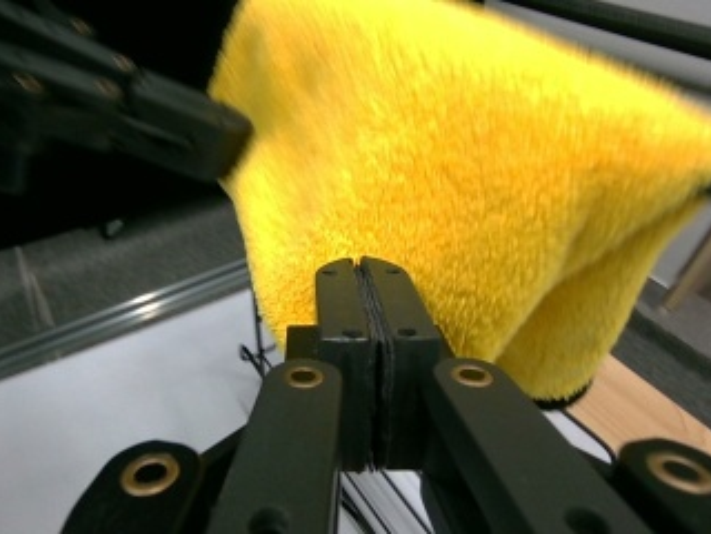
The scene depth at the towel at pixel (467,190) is 12 cm.
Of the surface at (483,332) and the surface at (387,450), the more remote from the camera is the surface at (483,332).
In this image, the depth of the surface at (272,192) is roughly 16 cm.
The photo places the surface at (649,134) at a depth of 9 cm.
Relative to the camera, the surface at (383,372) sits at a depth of 8 cm.
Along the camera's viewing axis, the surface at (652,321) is 135 cm out.
